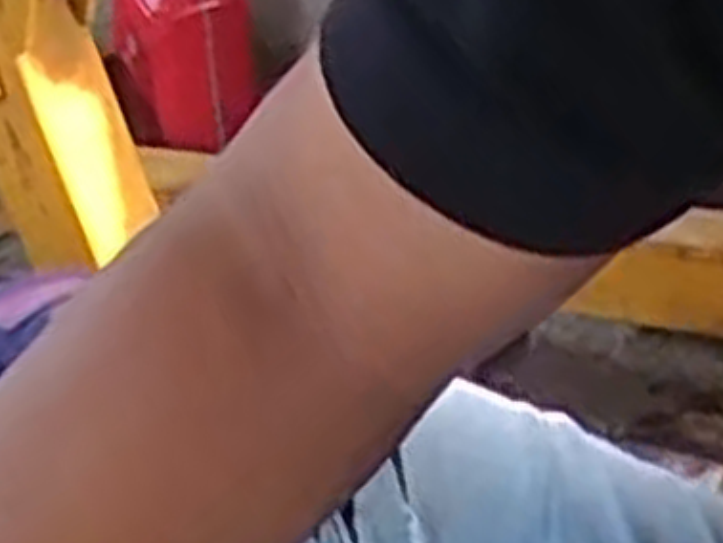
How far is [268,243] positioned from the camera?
1.141 feet

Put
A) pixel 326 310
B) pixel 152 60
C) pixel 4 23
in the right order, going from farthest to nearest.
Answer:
pixel 152 60 → pixel 4 23 → pixel 326 310

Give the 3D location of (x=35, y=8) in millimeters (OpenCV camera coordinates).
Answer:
(-212, -171, 940)

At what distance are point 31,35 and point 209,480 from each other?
0.643m

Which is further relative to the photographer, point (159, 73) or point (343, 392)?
point (159, 73)

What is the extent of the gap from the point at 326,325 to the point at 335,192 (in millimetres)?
35

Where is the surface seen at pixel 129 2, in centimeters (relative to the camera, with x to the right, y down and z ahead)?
(-24.4, -28.3, 152.8)

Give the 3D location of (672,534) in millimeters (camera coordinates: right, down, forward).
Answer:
(98, 83, 479)

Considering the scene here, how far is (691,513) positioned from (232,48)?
3.816 feet

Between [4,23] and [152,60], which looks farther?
[152,60]

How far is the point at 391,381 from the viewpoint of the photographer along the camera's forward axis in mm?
372

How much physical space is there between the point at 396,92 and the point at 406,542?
18.4 cm

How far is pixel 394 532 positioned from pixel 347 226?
0.463ft

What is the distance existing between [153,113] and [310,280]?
49.94 inches

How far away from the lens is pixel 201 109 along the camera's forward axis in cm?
160.1

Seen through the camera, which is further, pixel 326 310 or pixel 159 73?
pixel 159 73

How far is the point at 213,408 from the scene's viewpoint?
35.6 centimetres

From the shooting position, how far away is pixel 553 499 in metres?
0.475

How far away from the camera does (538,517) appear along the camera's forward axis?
46.9 cm

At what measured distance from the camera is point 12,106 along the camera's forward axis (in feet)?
3.183

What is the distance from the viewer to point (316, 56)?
0.338 m

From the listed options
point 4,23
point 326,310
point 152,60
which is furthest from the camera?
point 152,60

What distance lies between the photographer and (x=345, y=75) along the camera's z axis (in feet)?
1.082
